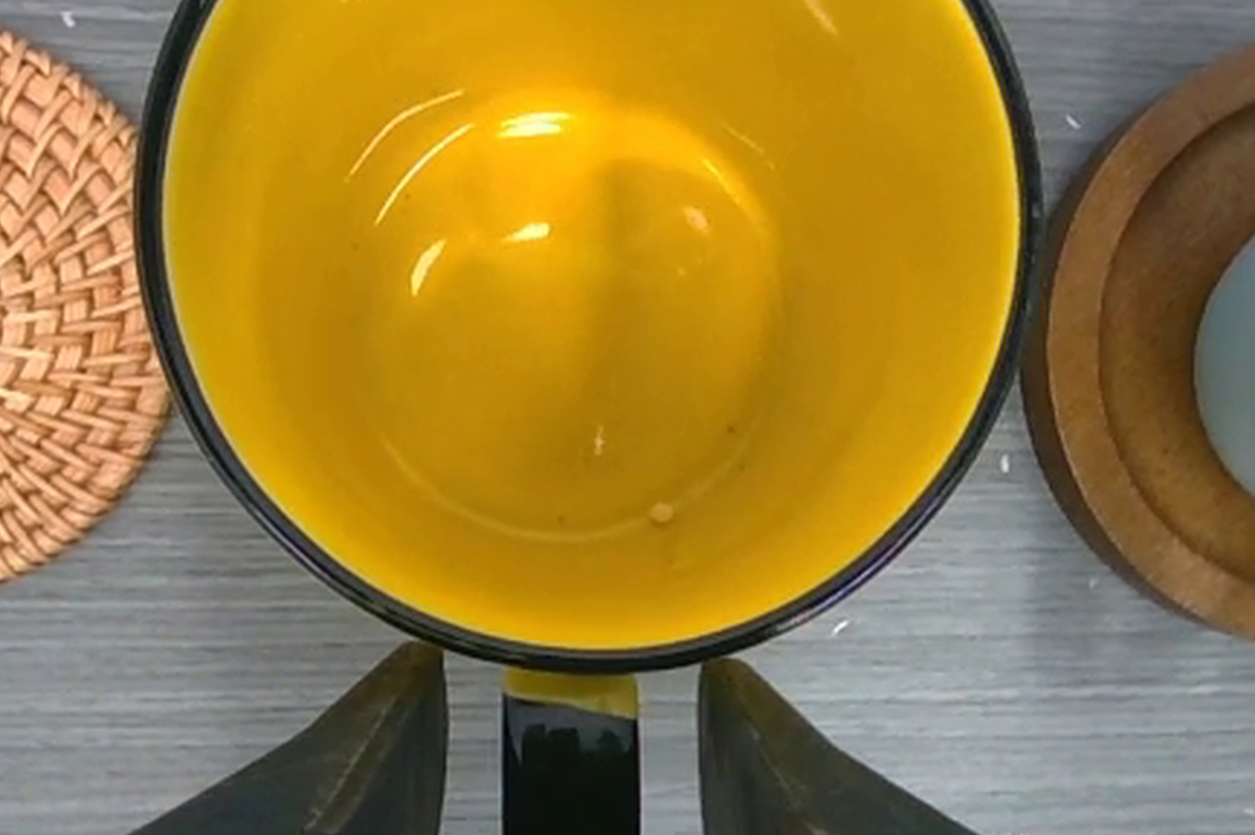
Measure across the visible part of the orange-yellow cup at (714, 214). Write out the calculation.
Actual size ≈ 8.3 cm
Endpoints: (262, 518), (996, 25)
Size in the image = √((996 − 262)² + (518 − 25)²) = 884 px
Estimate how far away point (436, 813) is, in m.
0.139
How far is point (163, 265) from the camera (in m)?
0.107
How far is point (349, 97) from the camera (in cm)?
12.3
